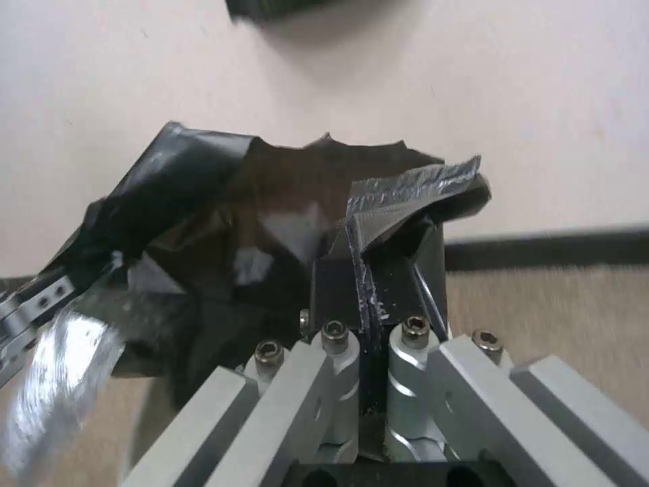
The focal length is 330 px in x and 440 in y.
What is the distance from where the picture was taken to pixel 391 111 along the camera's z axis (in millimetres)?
496

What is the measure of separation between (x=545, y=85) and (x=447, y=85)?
4.76 inches

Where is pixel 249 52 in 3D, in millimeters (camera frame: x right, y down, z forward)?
(-116, -219, 504)

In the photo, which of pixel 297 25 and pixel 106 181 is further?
pixel 106 181

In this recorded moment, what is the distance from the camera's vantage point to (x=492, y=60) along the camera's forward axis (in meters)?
0.43

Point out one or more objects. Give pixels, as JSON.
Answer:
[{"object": "bag", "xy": [224, 196]}]

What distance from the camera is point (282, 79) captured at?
51.2 centimetres

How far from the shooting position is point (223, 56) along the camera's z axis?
517 mm

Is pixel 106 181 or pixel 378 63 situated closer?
pixel 378 63

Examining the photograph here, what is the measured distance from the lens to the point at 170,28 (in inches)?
20.28

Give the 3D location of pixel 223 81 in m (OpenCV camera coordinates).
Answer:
(-0.167, -0.198, 0.538)

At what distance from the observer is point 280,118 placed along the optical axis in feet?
1.79

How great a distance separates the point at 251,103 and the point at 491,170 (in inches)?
15.38

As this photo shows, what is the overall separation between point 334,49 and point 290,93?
0.295ft

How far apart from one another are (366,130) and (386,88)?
0.192ft

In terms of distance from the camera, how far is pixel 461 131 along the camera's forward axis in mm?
483

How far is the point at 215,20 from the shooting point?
0.49 meters
